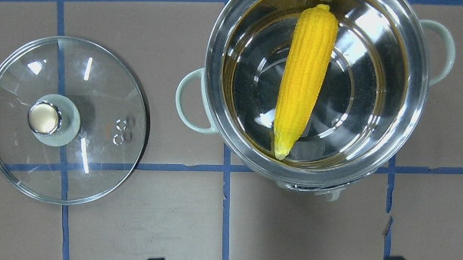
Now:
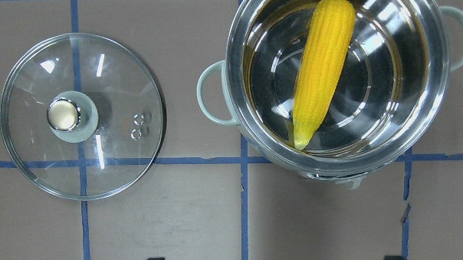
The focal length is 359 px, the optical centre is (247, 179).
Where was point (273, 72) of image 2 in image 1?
[256, 81]
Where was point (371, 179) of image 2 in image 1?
[352, 191]
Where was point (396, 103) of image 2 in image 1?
[378, 116]
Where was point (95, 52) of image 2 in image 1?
[80, 56]
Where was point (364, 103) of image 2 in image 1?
[346, 114]
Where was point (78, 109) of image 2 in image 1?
[59, 113]
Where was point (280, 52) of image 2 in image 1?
[263, 61]
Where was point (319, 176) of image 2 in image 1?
[297, 187]
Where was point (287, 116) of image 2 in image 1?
[269, 125]
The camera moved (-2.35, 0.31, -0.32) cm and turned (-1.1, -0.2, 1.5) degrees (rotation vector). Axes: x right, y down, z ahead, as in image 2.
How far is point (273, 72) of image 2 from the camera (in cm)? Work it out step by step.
Match in image 1: (256, 81)
Lens distortion: small
Corrected for the turn = (256, 81) rotated by (1.1, 0.2, -1.5) degrees = (255, 73)
Shift in x = 255 - 273 = -18 px
Pixels from centre = 255 - 247 = 8 px
Depth = (focal length × move right - pixels from centre × move ahead) / shift = (359 × (-2.35) - 8 × (-0.32)) / (-18) = (-843.65 - (-2.56)) / (-18) = -841.09 / (-18) = 46.7 cm
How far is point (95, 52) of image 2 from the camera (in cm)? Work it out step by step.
Match in image 1: (80, 56)
Lens distortion: small
Corrected for the turn = (80, 56) rotated by (1.1, 0.2, -1.5) degrees = (77, 53)
Shift in x = 77 - 95 = -18 px
Pixels from centre = 77 - 247 = -170 px
Depth = (focal length × move right - pixels from centre × move ahead) / shift = (359 × (-2.35) - (-170) × (-0.32)) / (-18) = (-843.65 - 54.4) / (-18) = -898.05 / (-18) = 49.9 cm
